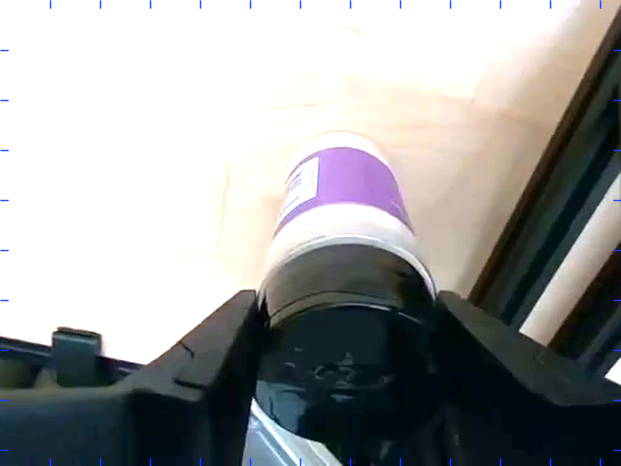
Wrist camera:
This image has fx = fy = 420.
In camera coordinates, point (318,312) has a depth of 82 millimeters.
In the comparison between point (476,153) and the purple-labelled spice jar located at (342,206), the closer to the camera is the purple-labelled spice jar located at (342,206).
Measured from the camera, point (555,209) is 168 millimeters away.
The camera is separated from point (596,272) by 195 millimeters.
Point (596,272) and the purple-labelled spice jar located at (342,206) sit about 153 millimeters from each other.
